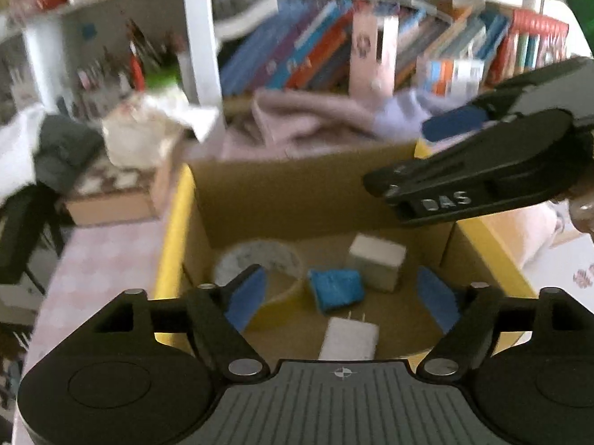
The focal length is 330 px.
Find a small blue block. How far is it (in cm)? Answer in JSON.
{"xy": [337, 289], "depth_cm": 29.6}
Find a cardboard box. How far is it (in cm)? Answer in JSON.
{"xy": [315, 204], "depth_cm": 34.7}
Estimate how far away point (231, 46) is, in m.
0.573
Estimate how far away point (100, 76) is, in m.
0.577
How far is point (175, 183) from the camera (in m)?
0.453
